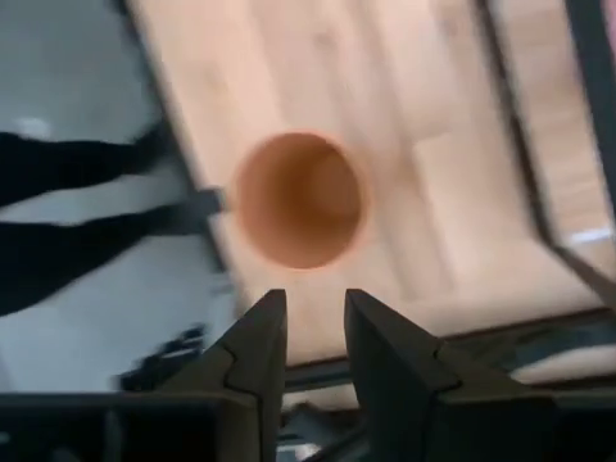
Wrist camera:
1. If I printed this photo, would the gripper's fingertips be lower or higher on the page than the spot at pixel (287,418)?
higher
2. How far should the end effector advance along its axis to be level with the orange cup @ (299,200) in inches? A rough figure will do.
9 inches
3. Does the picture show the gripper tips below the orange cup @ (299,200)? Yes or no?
yes
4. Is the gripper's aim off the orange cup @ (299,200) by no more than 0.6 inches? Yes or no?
no
